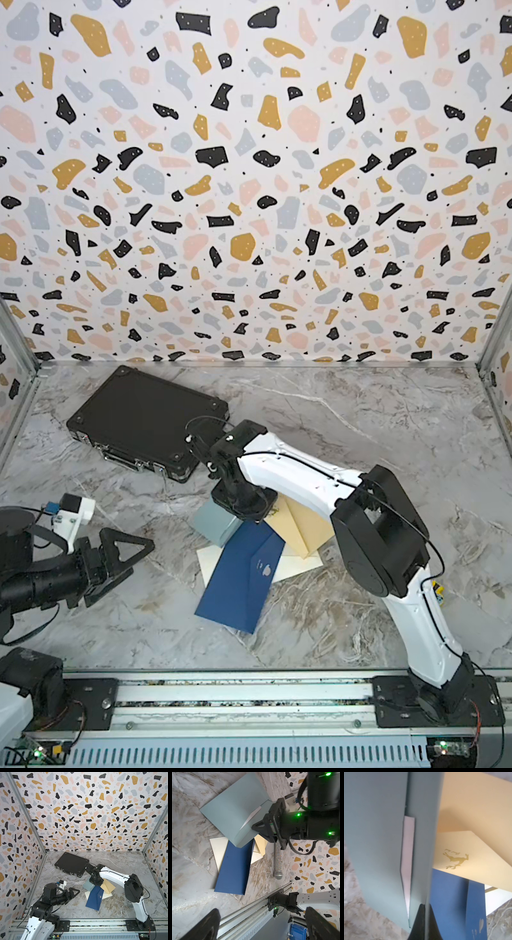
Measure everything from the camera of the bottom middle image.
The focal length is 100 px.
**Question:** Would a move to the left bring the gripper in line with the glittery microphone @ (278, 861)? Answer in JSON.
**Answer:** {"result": false}

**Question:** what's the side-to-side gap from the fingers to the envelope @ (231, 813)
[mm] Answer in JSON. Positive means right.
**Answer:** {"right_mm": -84}

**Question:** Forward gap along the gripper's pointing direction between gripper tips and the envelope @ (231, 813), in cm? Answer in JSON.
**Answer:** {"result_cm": 21.4}

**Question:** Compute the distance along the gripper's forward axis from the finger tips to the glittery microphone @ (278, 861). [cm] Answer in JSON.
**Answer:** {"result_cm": 39.3}

